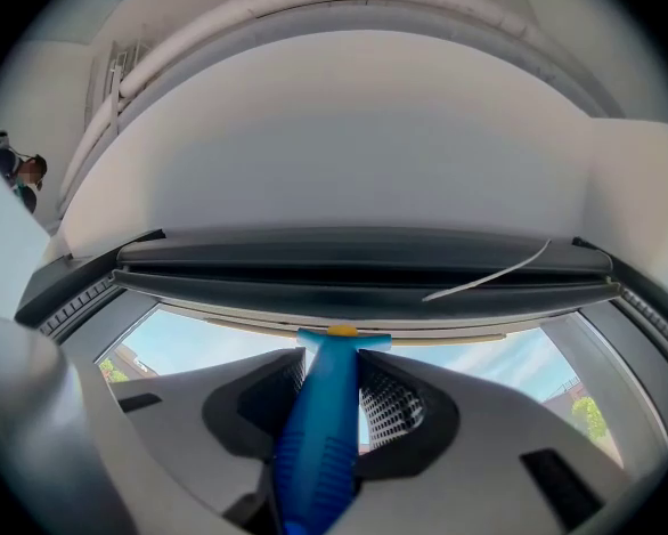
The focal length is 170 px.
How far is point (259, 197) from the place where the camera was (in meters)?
0.214

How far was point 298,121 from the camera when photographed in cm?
16.7

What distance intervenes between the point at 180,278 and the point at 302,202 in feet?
0.534

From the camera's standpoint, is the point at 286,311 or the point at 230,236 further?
the point at 230,236

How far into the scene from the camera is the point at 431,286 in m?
0.103

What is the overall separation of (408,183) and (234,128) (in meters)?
0.240

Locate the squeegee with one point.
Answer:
[320,429]

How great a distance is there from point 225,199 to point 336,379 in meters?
0.266

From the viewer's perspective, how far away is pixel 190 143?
0.592ft

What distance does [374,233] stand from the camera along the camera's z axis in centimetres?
22.2

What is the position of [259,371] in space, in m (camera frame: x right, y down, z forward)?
(-0.034, 0.047, 0.067)

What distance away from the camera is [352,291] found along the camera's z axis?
0.106 m

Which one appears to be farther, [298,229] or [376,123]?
[298,229]

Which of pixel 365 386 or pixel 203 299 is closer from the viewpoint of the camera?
pixel 365 386

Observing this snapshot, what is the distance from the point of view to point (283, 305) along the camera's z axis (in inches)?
4.67

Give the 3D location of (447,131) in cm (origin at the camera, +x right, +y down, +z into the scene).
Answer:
(13.7, -16.3, 15.2)

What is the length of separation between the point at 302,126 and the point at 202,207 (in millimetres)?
196

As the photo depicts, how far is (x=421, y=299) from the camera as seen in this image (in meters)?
0.100
